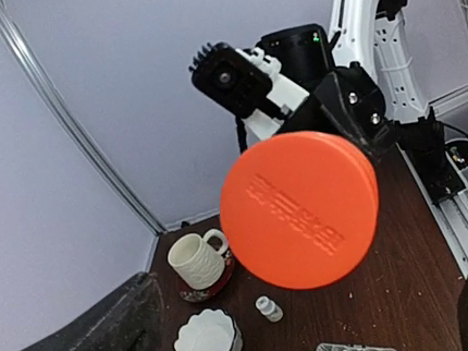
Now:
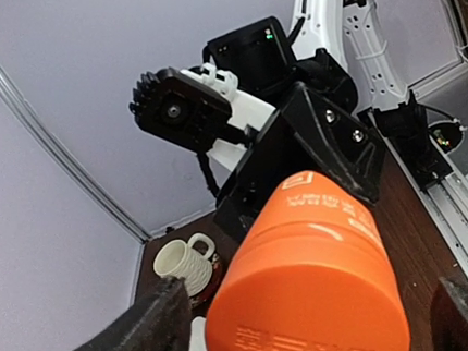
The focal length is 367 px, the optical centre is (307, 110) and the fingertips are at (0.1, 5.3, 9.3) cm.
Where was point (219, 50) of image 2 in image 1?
[271, 44]
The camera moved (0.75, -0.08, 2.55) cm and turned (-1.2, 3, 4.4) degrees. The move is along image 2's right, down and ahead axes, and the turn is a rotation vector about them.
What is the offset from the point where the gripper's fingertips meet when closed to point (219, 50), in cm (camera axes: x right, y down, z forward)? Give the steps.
In image 1: (271, 44)
Lens distortion: too large to triangulate
Estimated depth ~ 28.0 cm
Right of the camera ~ -7.0 cm
Down from the camera ~ -4.7 cm
Offset = (right, down, depth) - fingertips = (-7.0, -4.7, 28.0) - (0.1, 5.3, 9.3) = (-7.1, -10.0, 18.7) cm
Would closing now pinch that exact spot? no
